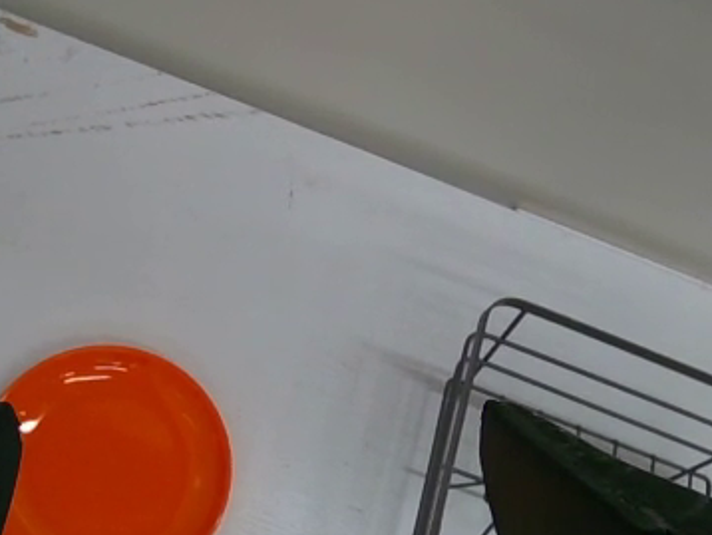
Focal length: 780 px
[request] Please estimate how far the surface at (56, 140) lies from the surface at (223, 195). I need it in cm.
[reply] about 12.5 centimeters
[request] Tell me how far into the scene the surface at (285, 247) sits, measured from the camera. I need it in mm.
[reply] about 566 millimeters
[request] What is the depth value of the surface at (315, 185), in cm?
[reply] about 59.8 centimeters
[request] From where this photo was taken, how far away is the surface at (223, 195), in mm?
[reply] about 569 millimeters
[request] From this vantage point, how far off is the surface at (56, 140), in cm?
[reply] about 54.3 centimeters
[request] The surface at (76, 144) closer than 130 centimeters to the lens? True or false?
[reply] true
